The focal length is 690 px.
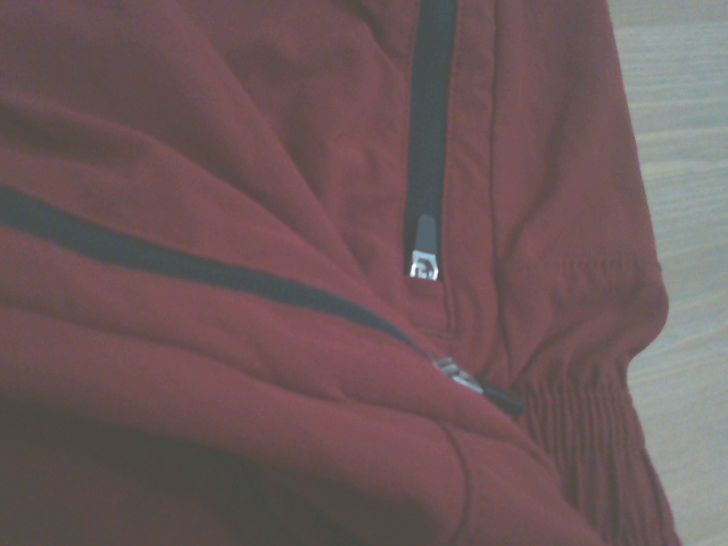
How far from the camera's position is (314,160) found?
0.531 ft

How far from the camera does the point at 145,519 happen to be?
136 millimetres

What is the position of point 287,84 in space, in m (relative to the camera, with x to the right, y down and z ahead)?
(-0.018, -0.048, 0.169)

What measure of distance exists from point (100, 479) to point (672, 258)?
156mm

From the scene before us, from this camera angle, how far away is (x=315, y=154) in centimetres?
16.3

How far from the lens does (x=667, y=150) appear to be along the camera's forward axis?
201 millimetres

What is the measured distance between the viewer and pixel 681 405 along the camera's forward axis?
18.3 centimetres

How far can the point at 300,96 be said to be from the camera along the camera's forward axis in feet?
0.553

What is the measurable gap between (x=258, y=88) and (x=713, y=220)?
134 mm

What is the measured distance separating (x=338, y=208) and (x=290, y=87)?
0.034 meters

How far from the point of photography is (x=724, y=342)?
0.628ft

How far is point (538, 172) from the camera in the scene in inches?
6.91

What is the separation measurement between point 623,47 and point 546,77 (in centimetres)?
3.7

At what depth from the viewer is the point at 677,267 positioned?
19.3 cm

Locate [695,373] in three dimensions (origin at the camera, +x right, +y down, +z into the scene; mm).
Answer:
(90, 25, 186)

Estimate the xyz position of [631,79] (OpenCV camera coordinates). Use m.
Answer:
(0.079, -0.059, 0.203)

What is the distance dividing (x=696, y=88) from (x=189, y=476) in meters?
0.182
